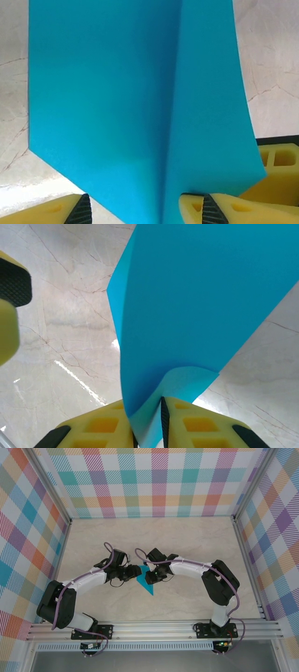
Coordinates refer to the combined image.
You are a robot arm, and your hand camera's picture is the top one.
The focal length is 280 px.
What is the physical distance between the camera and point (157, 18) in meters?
0.168

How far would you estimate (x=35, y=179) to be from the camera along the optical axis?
140 millimetres

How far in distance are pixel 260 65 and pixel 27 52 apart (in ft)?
0.669

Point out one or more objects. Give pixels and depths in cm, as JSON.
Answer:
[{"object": "sheet", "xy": [105, 86], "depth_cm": 15.5}]

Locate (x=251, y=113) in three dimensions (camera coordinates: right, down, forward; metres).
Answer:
(0.094, 0.002, 0.262)

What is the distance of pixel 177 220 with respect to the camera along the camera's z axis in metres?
0.178

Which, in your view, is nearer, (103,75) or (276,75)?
(103,75)

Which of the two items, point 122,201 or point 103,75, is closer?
point 103,75

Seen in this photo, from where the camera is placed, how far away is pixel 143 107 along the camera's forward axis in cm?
17.4

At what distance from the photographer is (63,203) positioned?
8.1 cm

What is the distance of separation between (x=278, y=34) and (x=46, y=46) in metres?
0.221

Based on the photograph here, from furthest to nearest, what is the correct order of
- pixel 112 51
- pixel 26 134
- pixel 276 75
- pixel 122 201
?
1. pixel 276 75
2. pixel 122 201
3. pixel 112 51
4. pixel 26 134

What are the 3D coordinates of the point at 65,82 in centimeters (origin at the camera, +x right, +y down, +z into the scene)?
(-4.2, -1.5, 14.0)

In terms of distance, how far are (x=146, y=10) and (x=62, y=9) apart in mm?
51

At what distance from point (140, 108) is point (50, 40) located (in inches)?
2.63

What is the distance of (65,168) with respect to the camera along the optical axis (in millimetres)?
150

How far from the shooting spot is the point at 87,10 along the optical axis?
0.139 metres

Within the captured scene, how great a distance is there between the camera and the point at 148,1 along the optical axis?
16.2 cm
